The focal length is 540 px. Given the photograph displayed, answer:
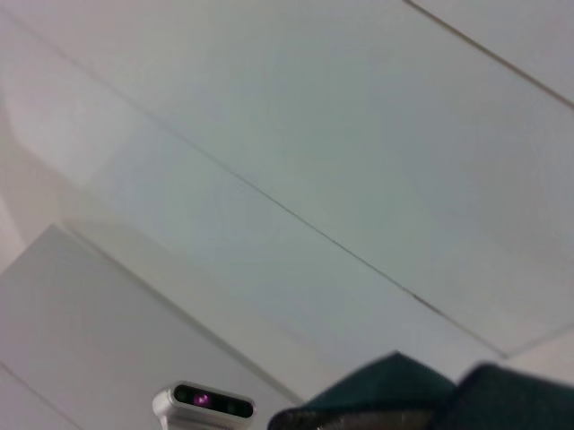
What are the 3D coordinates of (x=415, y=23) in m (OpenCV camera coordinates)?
(0.105, -0.166, 0.470)

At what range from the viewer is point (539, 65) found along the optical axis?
17.20 inches

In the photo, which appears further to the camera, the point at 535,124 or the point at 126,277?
the point at 126,277

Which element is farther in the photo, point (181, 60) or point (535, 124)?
point (181, 60)

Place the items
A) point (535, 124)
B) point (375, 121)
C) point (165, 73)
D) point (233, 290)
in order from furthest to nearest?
point (233, 290), point (165, 73), point (375, 121), point (535, 124)

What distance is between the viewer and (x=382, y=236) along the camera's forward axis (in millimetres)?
694

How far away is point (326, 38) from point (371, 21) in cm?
5.4

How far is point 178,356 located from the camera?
1.386m

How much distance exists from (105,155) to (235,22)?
1.575 ft

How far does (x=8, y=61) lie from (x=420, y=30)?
0.746m

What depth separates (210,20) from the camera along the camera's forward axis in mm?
599

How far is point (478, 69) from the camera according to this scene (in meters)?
0.467

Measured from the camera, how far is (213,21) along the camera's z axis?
598 mm

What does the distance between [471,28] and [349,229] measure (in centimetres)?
33.2

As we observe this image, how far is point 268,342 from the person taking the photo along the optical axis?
1.175 m

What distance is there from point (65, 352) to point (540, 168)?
1.234 m

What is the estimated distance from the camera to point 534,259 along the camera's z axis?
1.917ft

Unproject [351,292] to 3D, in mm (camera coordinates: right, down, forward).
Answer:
(89, 116, 833)

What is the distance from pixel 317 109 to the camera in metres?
0.602

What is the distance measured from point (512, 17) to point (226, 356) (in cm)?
115.0

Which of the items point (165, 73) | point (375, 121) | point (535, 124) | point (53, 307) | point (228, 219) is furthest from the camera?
point (53, 307)

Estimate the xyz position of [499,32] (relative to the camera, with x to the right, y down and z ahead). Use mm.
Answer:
(164, -147, 436)

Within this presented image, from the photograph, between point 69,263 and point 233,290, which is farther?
point 69,263
